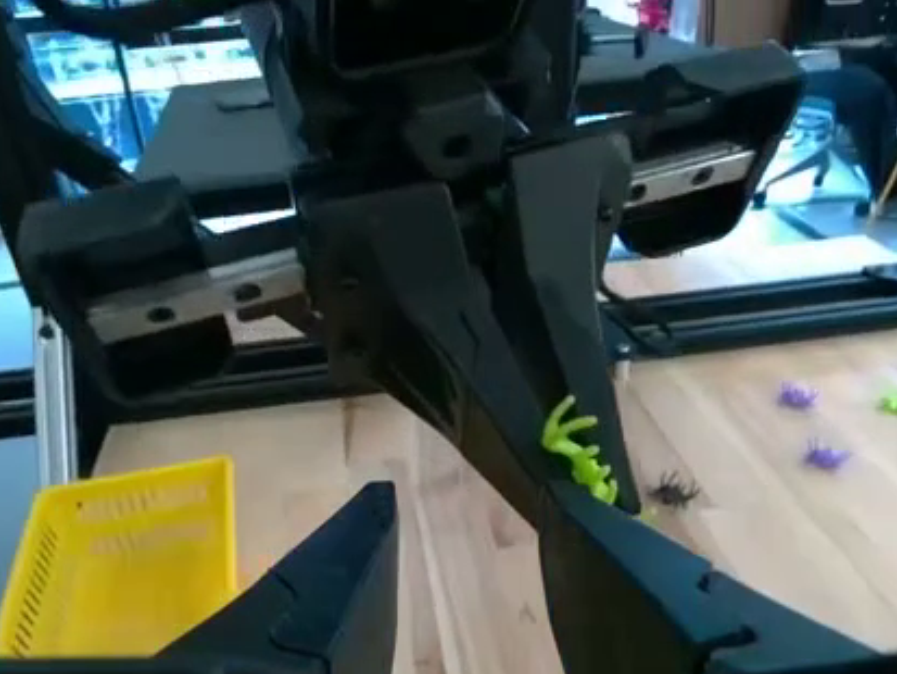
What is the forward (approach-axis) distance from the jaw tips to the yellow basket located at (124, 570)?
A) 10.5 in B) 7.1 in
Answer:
A
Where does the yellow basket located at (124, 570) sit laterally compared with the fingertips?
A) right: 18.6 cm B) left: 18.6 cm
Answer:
B
